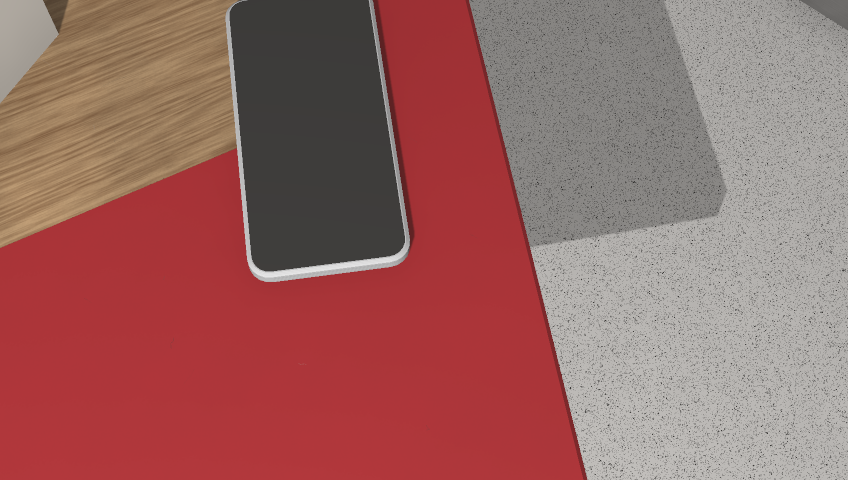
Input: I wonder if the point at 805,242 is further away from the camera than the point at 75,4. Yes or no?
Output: Yes
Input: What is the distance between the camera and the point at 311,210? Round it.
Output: 0.50 metres
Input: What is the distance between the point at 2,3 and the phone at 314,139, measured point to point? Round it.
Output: 0.14 metres
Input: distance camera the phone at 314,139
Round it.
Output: 0.51 metres
